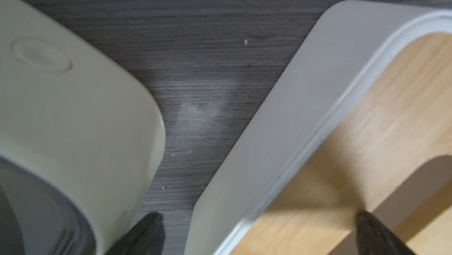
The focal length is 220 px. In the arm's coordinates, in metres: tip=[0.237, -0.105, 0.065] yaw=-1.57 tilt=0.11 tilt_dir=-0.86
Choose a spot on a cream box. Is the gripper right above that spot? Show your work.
Cream box: at (32, 102)
Spot straight below the gripper: (254, 226)
Error right in the image ≈ -0.069 m
Error up in the image ≈ 0.057 m
Image right, in the arm's axes = (cos(yaw), sin(yaw)) = (cos(-1.57), sin(-1.57)) = (0.001, -1.000)
Image up, in the arm's axes = (-sin(yaw), cos(yaw)) = (1.000, 0.001)
Move = error right * image right + error up * image up = -0.069 * (0.001, -1.000) + 0.057 * (1.000, 0.001) = (0.057, 0.069) m
New position = tip + move = (0.237, -0.105) + (0.057, 0.069) = (0.294, -0.036) m
Distance to move = sqrt(0.057^2 + 0.069^2) = 0.089 m
Lined up (within 0.02 m)? 0.089 >= 0.02, so no
